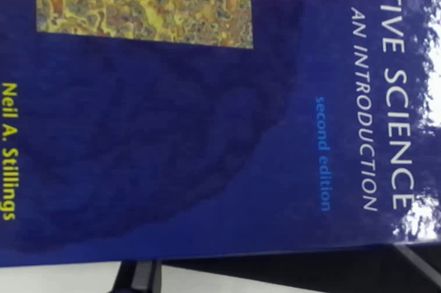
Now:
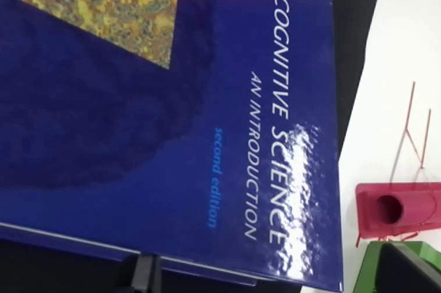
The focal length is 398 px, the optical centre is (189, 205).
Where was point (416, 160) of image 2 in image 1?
out of view
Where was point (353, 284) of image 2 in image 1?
out of view
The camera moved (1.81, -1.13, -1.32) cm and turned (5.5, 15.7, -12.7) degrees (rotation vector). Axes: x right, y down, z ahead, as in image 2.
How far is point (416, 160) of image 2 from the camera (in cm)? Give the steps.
Match in image 1: out of view, so can't triangulate
Depth by eye: about 36.5 cm
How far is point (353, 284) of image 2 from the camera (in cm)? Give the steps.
Match in image 1: out of view, so can't triangulate
Depth by eye: about 30.4 cm
